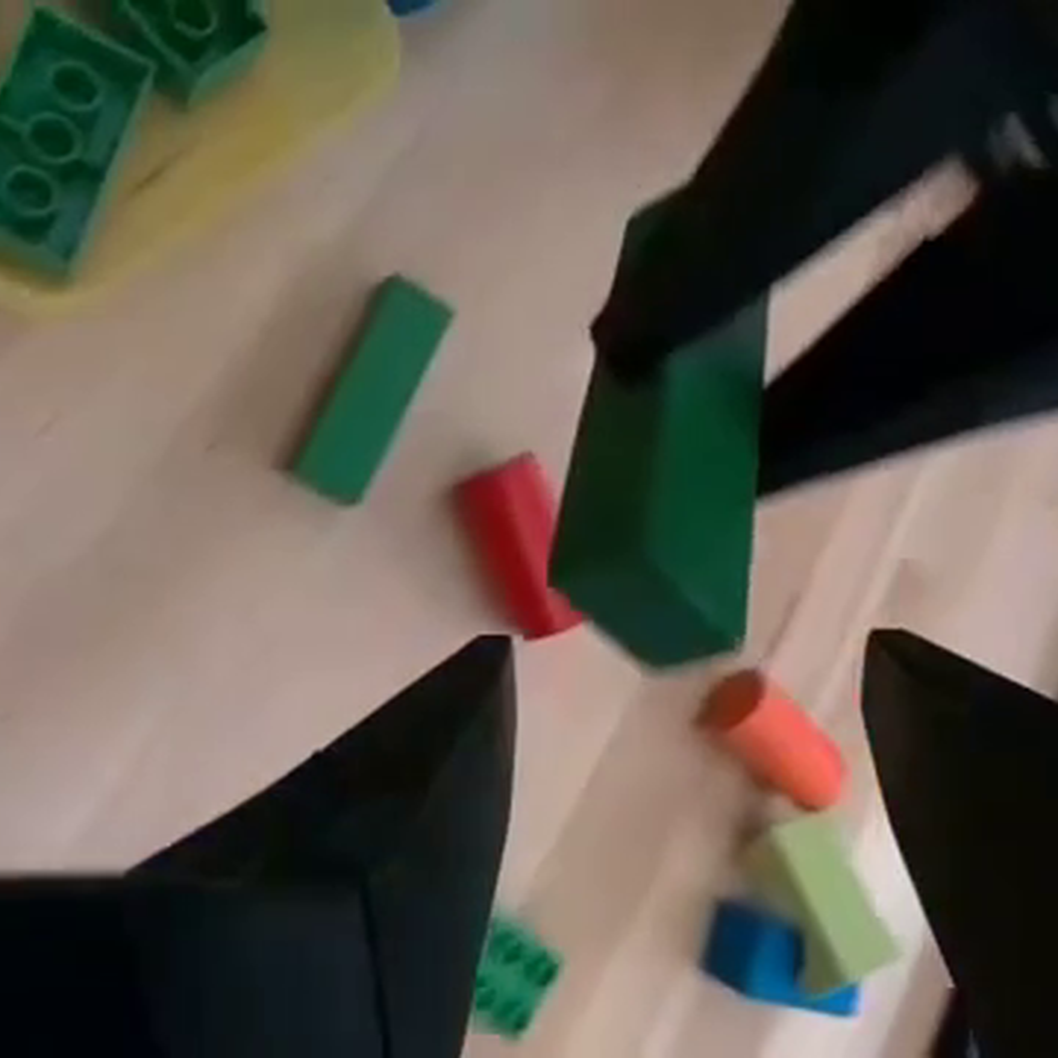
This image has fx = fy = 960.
Q: With pixel x increasing to the right, is the orange bar seen at (753, 718)'s x-coordinate minus the image centre's x positive or negative? Return JSON.
A: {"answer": "positive"}
Q: If the green block seen at (407, 318) and the orange bar seen at (753, 718) were both pushed leftward across the camera's view, which of the orange bar seen at (753, 718) or the green block seen at (407, 318) would be in the lead? Return JSON.
A: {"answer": "the green block"}
